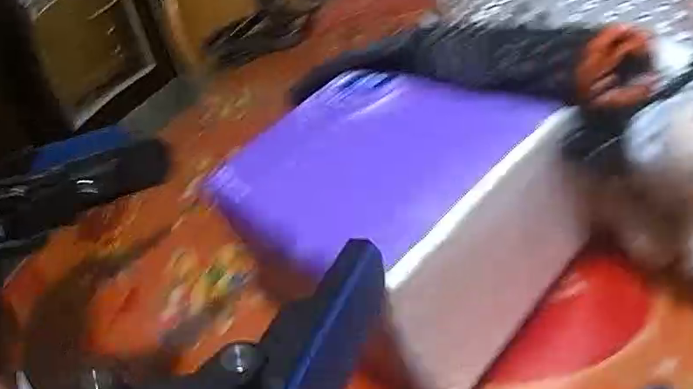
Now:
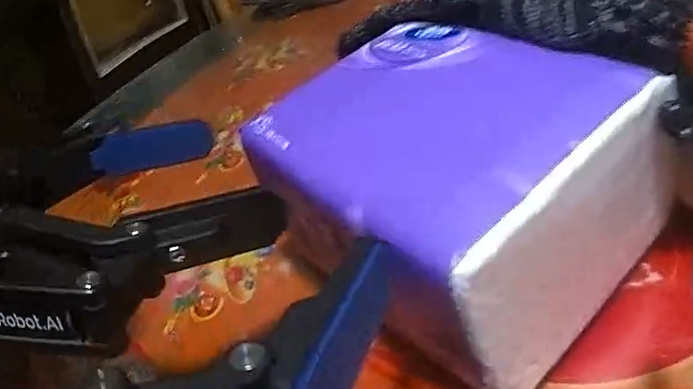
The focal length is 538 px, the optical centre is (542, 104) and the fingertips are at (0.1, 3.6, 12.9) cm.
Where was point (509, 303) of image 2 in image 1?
[436, 315]
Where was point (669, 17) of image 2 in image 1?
[569, 55]
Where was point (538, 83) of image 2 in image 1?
[456, 122]
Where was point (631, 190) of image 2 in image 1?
[543, 211]
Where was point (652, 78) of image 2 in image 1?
[556, 110]
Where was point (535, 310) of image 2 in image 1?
[462, 321]
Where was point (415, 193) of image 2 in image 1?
[352, 223]
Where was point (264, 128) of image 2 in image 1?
[229, 177]
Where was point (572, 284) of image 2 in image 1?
[495, 297]
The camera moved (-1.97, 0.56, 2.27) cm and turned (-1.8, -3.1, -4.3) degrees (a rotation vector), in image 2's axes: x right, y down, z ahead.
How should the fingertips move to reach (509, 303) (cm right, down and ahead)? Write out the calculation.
Same point in image 1: (436, 315)
Lens distortion: too large to triangulate
Depth ≈ 11.9 cm
Right of the camera ≈ -0.8 cm
Down from the camera ≈ 4.6 cm
From the fingertips = (right, down, depth) - fingertips = (-0.8, 4.6, 11.9) - (0.1, 3.6, 12.9) = (-0.9, 1.0, -1.0) cm
Between the fingers? yes
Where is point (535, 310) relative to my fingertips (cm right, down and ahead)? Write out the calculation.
Same point in image 1: (462, 321)
Lens distortion: too large to triangulate
Depth ≈ 12.9 cm
Right of the camera ≈ -0.2 cm
Down from the camera ≈ 5.2 cm
From the fingertips = (right, down, depth) - fingertips = (-0.2, 5.2, 12.9) - (0.1, 3.6, 12.9) = (-0.3, 1.6, 0.0) cm
Between the fingers? maybe
